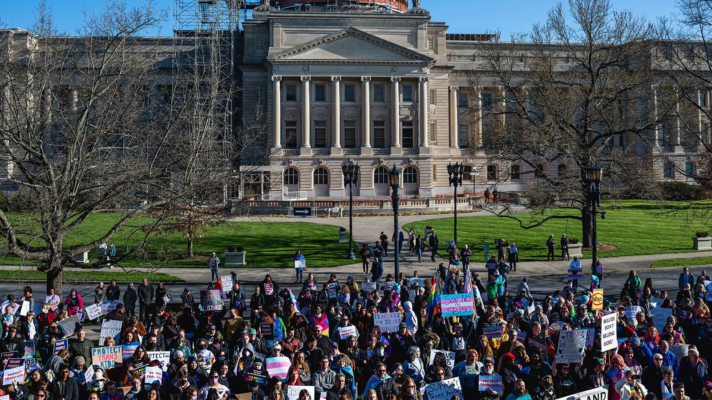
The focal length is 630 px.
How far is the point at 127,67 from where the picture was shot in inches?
719

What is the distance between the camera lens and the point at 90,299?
2512 centimetres

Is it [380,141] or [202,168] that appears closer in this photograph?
[202,168]

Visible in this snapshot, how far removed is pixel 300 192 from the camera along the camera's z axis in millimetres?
66062

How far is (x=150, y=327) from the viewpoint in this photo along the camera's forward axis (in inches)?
598

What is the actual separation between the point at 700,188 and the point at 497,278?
37.1 metres

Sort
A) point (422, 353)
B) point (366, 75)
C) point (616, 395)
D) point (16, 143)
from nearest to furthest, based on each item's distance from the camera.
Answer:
point (616, 395)
point (422, 353)
point (16, 143)
point (366, 75)

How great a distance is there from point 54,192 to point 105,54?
3.83m

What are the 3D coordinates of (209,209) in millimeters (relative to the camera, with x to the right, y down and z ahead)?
(-5553, 345, 23812)

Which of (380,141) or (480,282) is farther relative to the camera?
(380,141)

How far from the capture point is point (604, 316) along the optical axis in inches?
518

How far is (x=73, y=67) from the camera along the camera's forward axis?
57.4 ft

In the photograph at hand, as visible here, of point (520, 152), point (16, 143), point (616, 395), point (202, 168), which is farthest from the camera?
point (520, 152)

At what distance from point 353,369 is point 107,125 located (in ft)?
31.9

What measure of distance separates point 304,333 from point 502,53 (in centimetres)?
3286

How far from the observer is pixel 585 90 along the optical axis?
35469 millimetres

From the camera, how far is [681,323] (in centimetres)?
1543

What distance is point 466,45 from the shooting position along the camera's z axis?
249 ft

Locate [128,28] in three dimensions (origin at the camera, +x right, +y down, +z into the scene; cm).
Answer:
(-618, -467, 1711)

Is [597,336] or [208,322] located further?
[208,322]

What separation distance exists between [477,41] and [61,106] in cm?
3226

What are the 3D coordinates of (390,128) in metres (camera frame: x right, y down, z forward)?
(3.79, -7.89, 69.06)

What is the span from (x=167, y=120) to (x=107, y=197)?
802 centimetres
